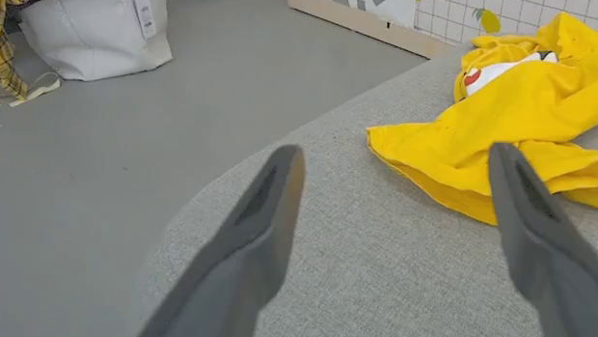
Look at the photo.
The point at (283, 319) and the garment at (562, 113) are 22 centimetres apart.
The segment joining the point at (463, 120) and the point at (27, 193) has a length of 92 centimetres.
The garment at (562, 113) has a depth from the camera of 30 centimetres.
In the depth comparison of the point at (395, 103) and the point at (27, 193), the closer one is the point at (395, 103).
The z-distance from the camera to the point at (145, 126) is 114 centimetres.
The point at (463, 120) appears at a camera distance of 33 centimetres.
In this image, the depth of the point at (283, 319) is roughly 26 centimetres.
